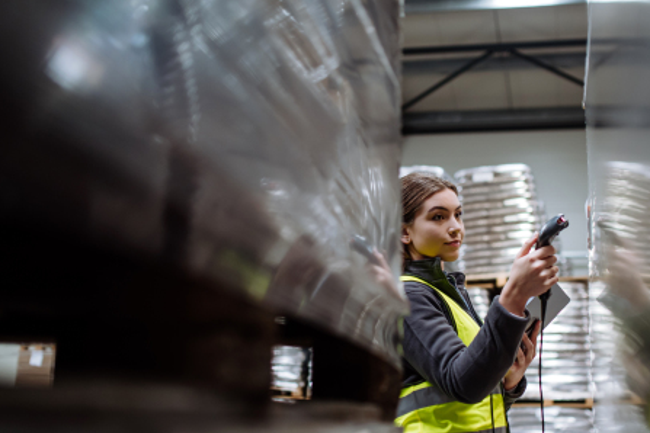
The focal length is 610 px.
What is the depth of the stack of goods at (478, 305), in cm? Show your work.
Endpoints: (473, 286), (483, 319)
True size ≈ 24.0 cm
Apparent size = √((483 − 473)² + (319 − 286)²) = 34 px
Distance = focal length × true size / apparent size = 610 × 24.0 / 34 = 430.6 cm
